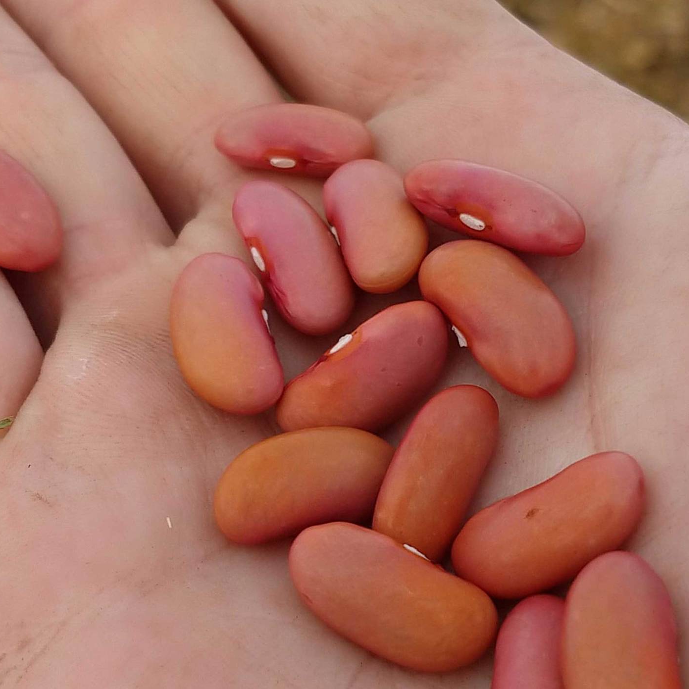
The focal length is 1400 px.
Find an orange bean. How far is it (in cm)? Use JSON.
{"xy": [391, 599], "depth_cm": 10.5}
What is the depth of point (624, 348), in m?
0.120
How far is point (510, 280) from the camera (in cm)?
12.2
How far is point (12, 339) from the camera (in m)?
0.127
